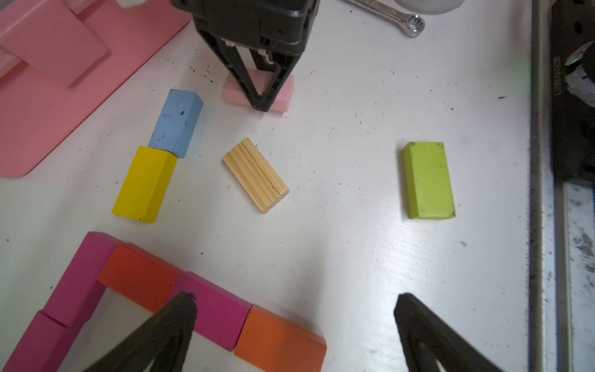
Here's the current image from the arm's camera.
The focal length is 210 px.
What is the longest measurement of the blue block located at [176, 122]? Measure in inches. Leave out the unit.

2

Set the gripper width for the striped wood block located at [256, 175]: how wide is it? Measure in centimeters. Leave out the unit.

3

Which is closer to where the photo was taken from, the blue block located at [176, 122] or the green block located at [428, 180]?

green block

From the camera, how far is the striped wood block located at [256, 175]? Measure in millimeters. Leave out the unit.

175

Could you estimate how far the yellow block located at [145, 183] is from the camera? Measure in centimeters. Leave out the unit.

18

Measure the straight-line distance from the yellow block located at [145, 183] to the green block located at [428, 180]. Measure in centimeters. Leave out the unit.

24

